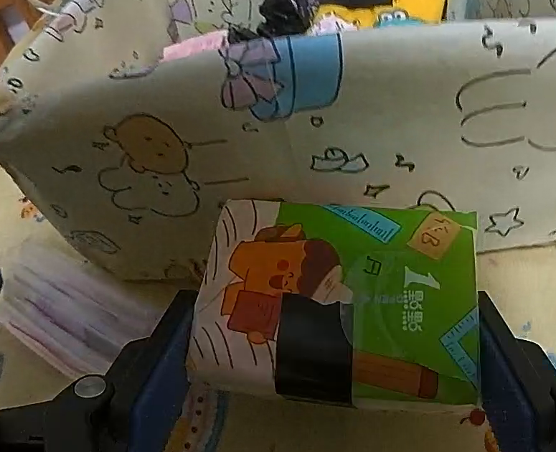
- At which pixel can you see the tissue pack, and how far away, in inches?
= (343, 303), 4 inches
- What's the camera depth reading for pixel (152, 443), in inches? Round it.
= 3
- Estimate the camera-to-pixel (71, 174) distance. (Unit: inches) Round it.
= 5
